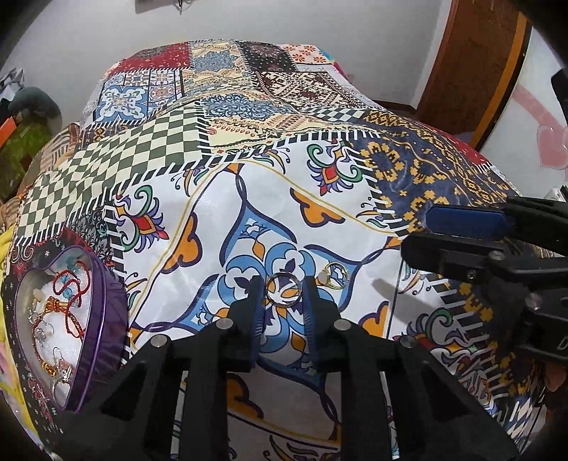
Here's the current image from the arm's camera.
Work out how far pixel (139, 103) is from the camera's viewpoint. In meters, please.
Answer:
0.332 m.
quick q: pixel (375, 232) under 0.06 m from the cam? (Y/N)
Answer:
N.
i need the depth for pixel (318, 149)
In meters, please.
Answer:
0.162 m.
